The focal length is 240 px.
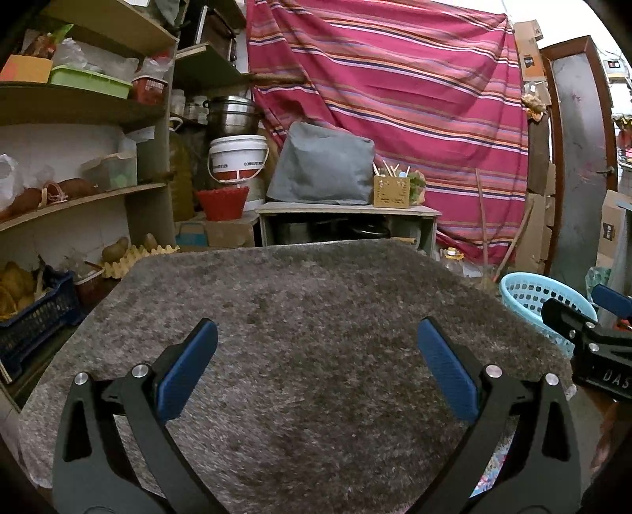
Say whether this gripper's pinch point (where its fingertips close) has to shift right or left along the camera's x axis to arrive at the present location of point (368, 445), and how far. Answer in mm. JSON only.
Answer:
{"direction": "right", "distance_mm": 42}

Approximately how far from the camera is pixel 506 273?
4.566 feet

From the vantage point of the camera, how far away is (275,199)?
115.3cm

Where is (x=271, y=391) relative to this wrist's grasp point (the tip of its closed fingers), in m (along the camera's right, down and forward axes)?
(-0.043, 0.100, 0.076)

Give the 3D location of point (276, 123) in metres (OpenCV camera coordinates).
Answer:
(-0.221, -0.715, 1.216)

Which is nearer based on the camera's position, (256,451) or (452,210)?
(256,451)

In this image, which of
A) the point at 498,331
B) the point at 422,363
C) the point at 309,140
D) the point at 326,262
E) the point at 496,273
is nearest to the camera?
the point at 422,363

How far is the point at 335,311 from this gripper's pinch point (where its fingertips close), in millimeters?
224

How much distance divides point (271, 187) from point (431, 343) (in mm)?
1147

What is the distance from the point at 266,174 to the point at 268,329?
1.02 meters

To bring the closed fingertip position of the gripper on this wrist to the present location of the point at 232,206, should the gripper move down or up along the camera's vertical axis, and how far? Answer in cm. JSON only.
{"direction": "up", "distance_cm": 21.7}

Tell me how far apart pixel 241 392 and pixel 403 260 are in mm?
438

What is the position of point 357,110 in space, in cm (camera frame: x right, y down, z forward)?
(22.4, -76.3, 114.3)

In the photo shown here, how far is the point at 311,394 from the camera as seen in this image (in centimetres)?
20.4

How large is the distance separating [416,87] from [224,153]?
1.10 metres

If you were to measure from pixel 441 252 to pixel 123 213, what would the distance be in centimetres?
166.9

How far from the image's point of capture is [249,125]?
1069mm

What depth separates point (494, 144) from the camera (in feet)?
3.83

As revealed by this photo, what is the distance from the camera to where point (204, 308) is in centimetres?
35.3

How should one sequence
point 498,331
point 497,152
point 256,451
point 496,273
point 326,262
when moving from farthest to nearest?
1. point 496,273
2. point 497,152
3. point 326,262
4. point 498,331
5. point 256,451

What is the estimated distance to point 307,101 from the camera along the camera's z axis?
44.31 inches

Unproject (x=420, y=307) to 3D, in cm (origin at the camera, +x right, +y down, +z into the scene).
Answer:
(15.8, 8.4, 34.1)

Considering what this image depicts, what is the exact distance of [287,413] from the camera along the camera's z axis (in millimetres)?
181

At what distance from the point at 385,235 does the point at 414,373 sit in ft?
2.74

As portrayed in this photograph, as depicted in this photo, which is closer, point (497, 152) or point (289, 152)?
point (289, 152)

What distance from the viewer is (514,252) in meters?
1.36
